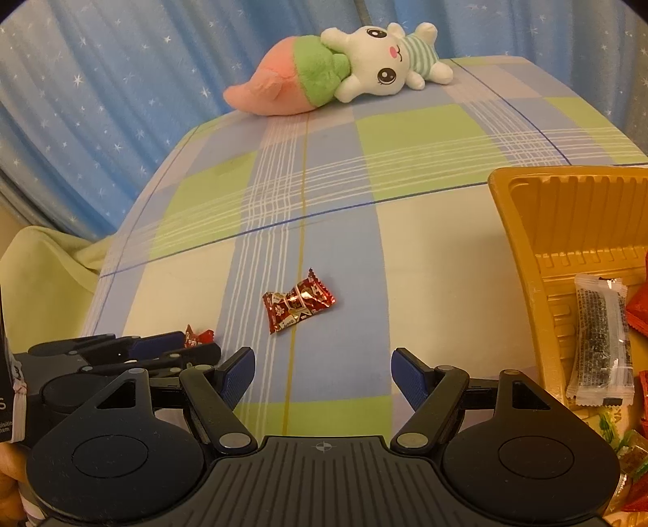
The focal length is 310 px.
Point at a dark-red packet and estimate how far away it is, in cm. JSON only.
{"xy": [309, 297], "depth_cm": 22.5}
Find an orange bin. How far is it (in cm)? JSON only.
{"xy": [570, 220], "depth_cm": 16.1}
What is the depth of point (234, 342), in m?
0.24
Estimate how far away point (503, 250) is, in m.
0.20
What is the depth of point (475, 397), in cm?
8.1
